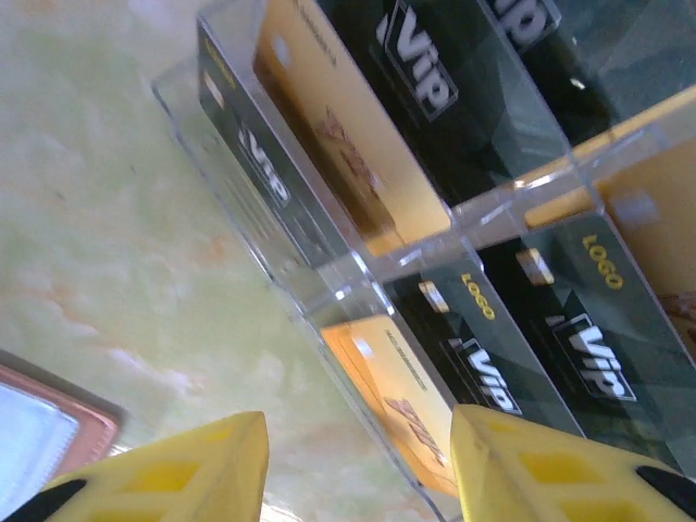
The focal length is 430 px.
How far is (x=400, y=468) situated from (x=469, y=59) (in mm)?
166

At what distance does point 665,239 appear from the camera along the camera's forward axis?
10.2 cm

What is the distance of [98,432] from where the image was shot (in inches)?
6.77

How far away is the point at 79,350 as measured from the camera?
0.565 feet

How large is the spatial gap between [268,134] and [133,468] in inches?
3.93

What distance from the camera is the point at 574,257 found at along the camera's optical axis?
0.111 metres

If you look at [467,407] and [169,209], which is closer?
[467,407]

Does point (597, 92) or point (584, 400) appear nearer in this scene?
point (597, 92)

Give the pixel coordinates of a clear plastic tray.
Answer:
(326,294)

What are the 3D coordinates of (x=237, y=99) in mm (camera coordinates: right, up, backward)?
(-37, 53, -138)

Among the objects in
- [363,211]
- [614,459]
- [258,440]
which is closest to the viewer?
[614,459]

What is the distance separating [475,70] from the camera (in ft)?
0.342

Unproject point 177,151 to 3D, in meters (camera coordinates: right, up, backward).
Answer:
(-0.073, 0.047, -0.179)

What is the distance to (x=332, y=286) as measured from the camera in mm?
171

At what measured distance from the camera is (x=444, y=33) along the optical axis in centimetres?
10.6

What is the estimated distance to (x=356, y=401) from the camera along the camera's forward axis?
0.187 meters

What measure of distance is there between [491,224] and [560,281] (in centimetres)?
2.5

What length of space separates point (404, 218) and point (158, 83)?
12.6 cm

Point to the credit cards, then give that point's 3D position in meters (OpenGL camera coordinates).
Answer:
(435, 98), at (0.024, 0.046, -0.118)
